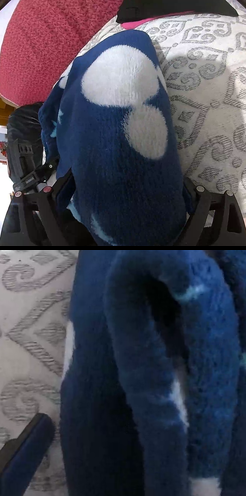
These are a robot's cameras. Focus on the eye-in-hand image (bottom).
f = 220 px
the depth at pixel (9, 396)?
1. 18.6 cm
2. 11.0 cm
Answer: 2
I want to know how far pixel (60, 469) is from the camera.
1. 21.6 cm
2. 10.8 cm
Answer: 2
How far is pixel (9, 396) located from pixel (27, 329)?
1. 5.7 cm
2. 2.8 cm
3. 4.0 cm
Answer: 3
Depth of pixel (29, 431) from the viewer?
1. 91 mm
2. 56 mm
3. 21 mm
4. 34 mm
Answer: 1
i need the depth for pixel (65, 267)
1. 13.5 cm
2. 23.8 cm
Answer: 1
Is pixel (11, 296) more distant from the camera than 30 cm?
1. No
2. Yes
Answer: 1
